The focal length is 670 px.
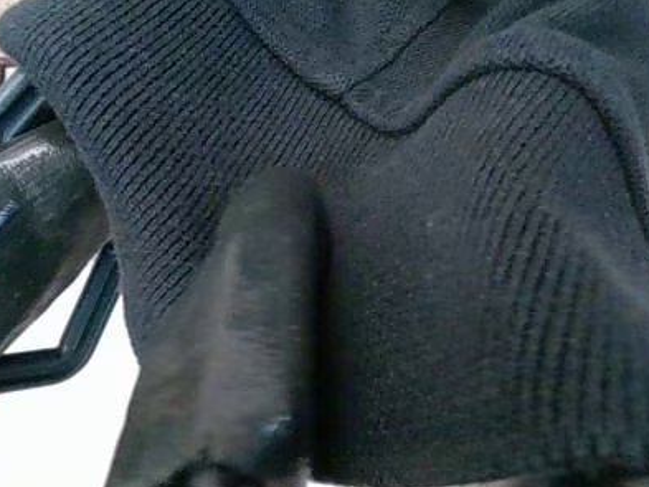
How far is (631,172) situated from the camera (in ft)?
0.266

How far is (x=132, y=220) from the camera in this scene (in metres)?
0.095

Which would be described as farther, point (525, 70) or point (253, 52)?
point (253, 52)

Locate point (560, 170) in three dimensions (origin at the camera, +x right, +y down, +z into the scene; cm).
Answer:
(2.6, -0.8, 7.3)

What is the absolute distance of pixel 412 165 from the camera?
0.291 feet

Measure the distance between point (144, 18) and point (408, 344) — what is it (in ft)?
0.212

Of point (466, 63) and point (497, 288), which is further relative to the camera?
point (466, 63)

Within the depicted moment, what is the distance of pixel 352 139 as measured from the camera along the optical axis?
0.109 m

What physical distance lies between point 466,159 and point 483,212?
1.1cm

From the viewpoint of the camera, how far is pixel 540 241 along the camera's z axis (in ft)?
0.216

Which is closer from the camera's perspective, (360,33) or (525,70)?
(525,70)

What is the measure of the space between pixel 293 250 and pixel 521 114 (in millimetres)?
31

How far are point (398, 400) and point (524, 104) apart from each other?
3.8cm

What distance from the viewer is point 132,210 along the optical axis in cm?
9.5

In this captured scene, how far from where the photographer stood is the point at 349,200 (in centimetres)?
9.3

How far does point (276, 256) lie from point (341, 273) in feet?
0.034

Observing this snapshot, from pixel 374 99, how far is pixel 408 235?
0.139 feet

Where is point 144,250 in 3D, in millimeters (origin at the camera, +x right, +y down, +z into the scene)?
(-26, 1, 96)

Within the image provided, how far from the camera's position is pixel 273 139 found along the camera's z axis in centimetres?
10.7

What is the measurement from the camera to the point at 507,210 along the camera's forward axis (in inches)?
2.73

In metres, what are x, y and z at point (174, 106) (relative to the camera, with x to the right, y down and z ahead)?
(-0.023, -0.021, 0.100)
